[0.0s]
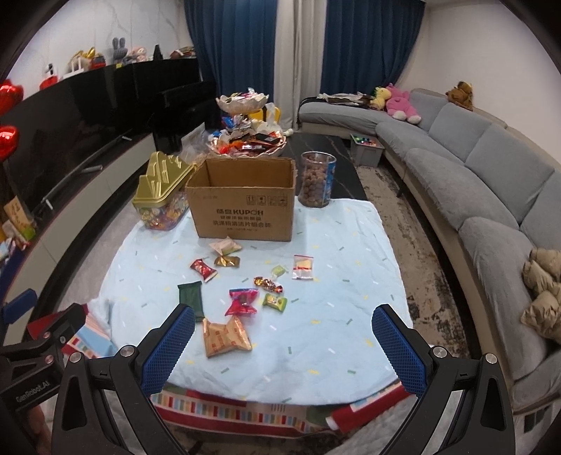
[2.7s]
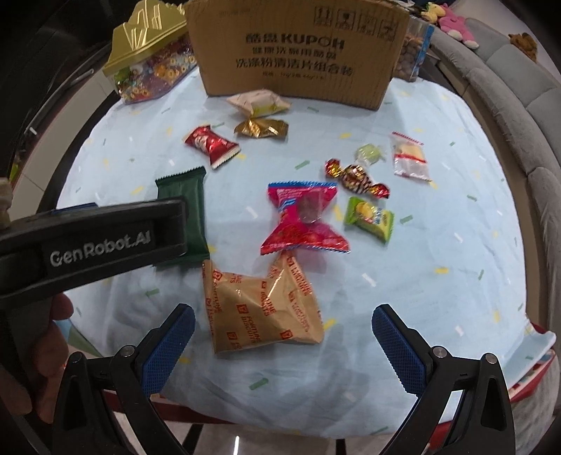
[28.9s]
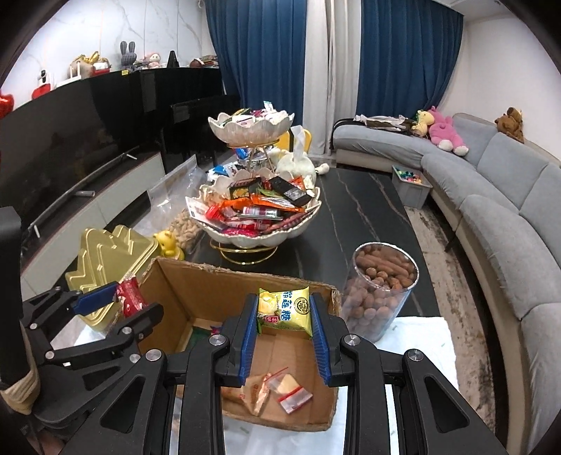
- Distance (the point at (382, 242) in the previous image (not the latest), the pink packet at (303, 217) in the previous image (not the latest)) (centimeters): 7.6
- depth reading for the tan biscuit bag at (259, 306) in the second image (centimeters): 11.7
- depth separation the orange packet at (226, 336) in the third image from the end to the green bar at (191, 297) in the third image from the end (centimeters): 7.8
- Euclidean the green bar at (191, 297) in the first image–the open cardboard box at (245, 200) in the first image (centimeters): 22.7
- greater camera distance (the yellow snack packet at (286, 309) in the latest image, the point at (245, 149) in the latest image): point at (245, 149) in the latest image
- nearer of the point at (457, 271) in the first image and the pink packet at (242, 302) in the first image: pink packet at (242, 302) in the first image
